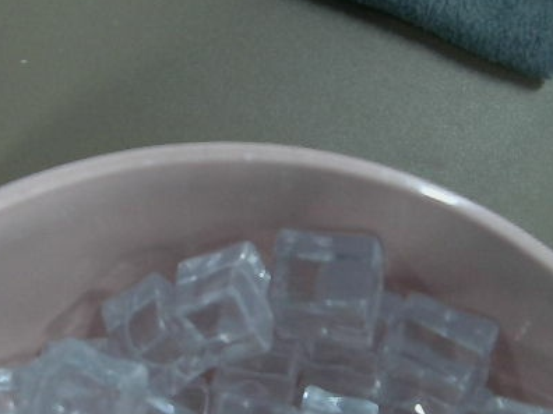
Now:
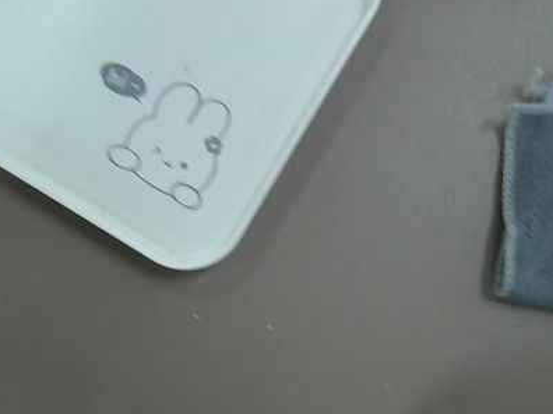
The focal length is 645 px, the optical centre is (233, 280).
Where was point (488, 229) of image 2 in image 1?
out of view
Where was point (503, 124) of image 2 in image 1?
out of view
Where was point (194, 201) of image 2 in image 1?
out of view
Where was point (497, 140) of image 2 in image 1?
out of view
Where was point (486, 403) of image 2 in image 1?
[188, 125]
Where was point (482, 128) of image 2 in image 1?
out of view
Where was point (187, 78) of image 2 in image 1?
out of view
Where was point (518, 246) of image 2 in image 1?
out of view
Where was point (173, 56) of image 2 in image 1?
out of view
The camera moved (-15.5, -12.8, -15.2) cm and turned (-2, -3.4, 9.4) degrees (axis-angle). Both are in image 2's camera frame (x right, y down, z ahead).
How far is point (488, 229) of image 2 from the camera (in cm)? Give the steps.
Match in image 1: out of view, so can't triangulate
Depth by eye ≈ 37.5 cm
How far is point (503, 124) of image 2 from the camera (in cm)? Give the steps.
Match in image 1: out of view, so can't triangulate
Depth by eye ≈ 37.9 cm
